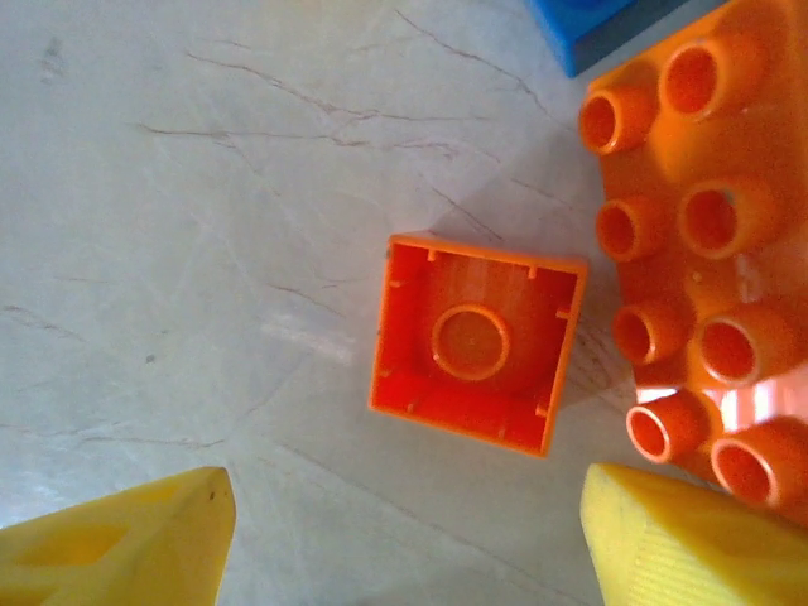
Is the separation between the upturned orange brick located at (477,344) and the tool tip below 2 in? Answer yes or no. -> yes
